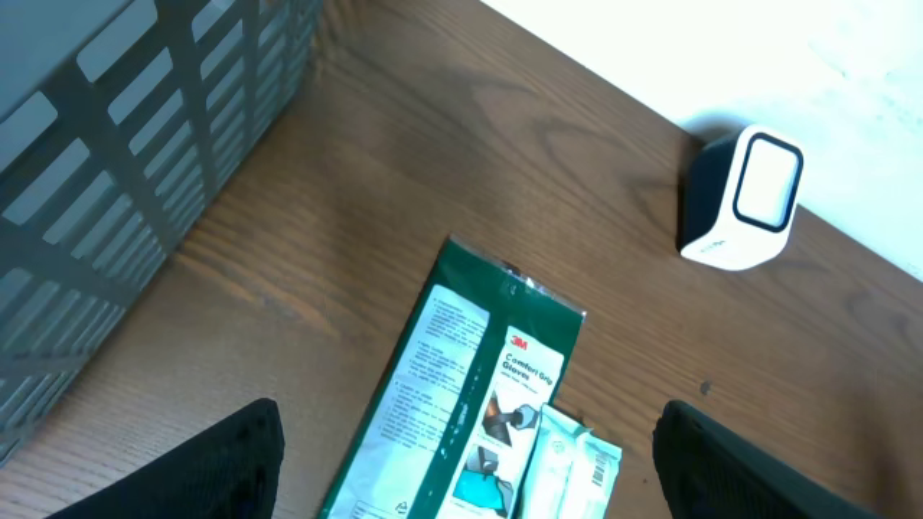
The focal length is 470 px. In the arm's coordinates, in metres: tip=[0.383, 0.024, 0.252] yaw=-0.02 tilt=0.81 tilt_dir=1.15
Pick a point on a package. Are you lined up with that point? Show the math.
Package: pixel (437, 456)
Going straight down, the gripper lands at: (321, 399)
Gap right in the picture ≈ 0.081 m
Gap up in the picture ≈ -0.038 m
Picture right, in the arm's axes = (cos(yaw), sin(yaw)) = (cos(-0.02), sin(-0.02)) = (1.000, -0.020)
Picture up, in the arm's axes = (-sin(yaw), cos(yaw)) = (0.020, 1.000)
Move = gap right × picture right + gap up × picture up = 0.081 × (1.000, -0.020) + (-0.038) × (0.020, 1.000) = (0.080, -0.040) m
Goal = tip + move = (0.383, 0.024) + (0.080, -0.040) = (0.463, -0.016) m
Distance to move = √(0.080² + (-0.040)²) = 0.089 m
Lined up (within 0.02 m)? 0.089 ≥ 0.02, so no
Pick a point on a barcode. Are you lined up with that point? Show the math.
Barcode: pixel (600, 456)
Going straight down, the gripper lands at: (321, 399)
Gap right in the picture ≈ 0.220 m
Gap up in the picture ≈ -0.044 m
Picture right, in the arm's axes = (cos(yaw), sin(yaw)) = (cos(-0.02), sin(-0.02)) = (1.000, -0.020)
Picture up, in the arm's axes = (-sin(yaw), cos(yaw)) = (0.020, 1.000)
Move = gap right × picture right + gap up × picture up = 0.220 × (1.000, -0.020) + (-0.044) × (0.020, 1.000) = (0.219, -0.048) m
Goal = tip + move = (0.383, 0.024) + (0.219, -0.048) = (0.602, -0.024) m
Distance to move = √(0.219² + (-0.048)²) = 0.224 m
Lined up (within 0.02 m)? 0.224 ≥ 0.02, so no
